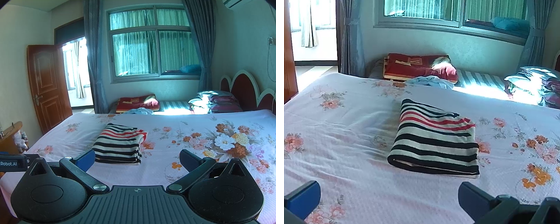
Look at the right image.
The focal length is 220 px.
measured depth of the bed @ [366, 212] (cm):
38
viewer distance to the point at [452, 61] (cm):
225
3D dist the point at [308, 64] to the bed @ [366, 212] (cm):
364
